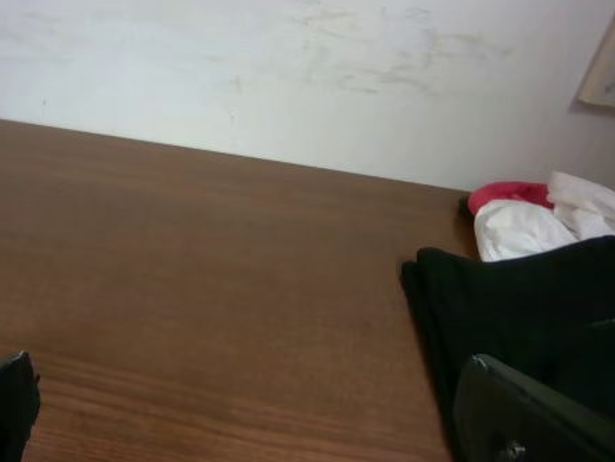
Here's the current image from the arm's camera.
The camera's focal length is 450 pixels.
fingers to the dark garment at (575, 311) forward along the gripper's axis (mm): 230
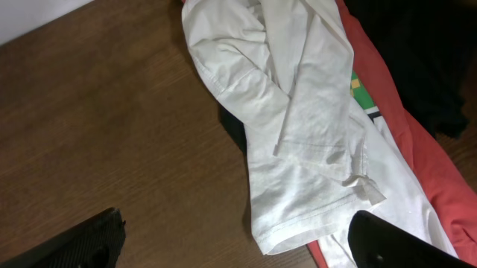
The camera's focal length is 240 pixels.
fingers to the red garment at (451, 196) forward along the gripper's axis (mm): 141
